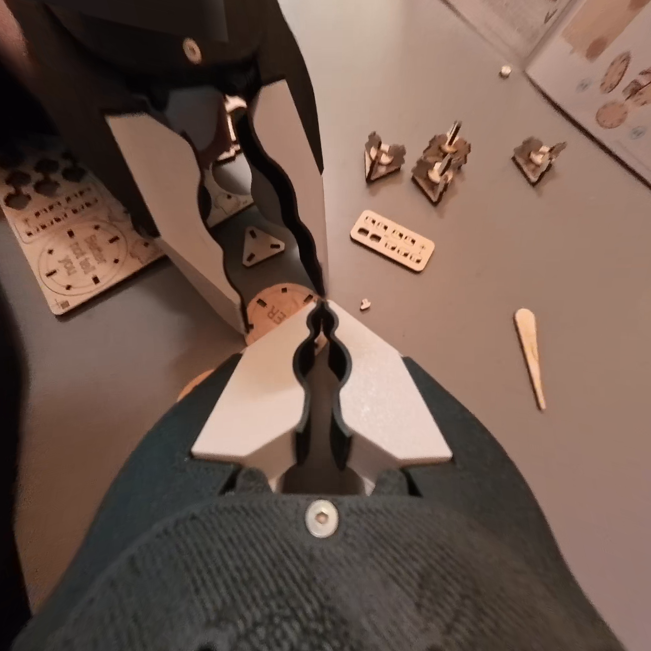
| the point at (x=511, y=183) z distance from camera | 0.207 metres. |
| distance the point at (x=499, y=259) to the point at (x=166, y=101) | 0.200 metres. |
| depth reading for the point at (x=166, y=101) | 0.104 metres. |
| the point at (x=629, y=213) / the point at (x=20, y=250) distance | 0.417 metres. |
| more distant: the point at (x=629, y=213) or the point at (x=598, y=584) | The point at (x=629, y=213). |
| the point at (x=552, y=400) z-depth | 0.161 metres. |
